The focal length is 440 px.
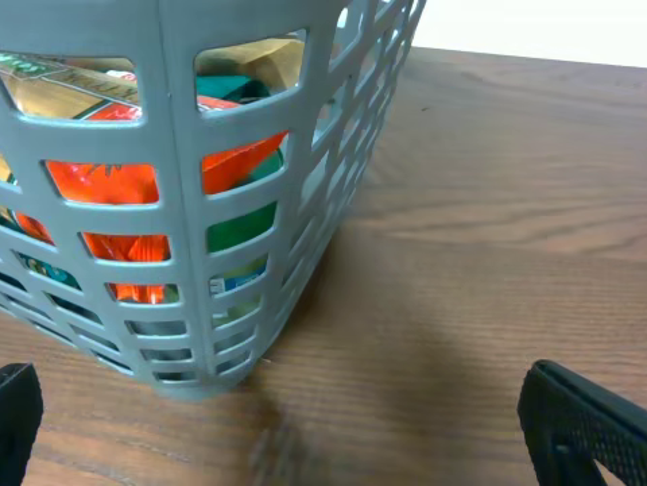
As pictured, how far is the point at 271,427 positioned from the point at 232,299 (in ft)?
0.371

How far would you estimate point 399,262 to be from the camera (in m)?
0.310

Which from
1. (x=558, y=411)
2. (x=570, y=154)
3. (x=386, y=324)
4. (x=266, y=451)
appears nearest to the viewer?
(x=558, y=411)

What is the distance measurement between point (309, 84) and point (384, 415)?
193 mm

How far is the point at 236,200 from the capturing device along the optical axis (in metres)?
0.101

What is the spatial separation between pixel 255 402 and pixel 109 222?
162 mm

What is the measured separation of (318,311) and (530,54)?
0.504m

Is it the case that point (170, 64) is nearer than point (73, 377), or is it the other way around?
point (170, 64)

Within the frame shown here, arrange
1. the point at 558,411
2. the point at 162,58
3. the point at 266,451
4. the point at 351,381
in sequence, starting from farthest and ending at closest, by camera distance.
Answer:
the point at 351,381 > the point at 266,451 > the point at 558,411 > the point at 162,58

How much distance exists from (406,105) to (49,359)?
39.3cm

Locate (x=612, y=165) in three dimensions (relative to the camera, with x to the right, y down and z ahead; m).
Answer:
(0.264, -0.071, 0.424)

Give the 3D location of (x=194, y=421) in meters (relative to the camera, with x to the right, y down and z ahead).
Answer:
(-0.066, 0.092, 0.219)

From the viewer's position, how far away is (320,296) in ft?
0.924

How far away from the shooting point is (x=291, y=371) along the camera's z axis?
0.801 feet

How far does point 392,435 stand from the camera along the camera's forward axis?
0.228 m

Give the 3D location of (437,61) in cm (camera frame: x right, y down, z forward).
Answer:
(13.9, -22.4, 55.1)

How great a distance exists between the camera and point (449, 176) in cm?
38.6

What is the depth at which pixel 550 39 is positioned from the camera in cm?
57.8

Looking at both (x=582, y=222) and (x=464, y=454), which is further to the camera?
(x=582, y=222)

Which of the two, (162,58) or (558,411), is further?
(558,411)

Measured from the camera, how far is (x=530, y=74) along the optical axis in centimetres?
54.9

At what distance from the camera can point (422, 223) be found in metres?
0.341

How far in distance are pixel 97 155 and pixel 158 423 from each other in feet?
0.588
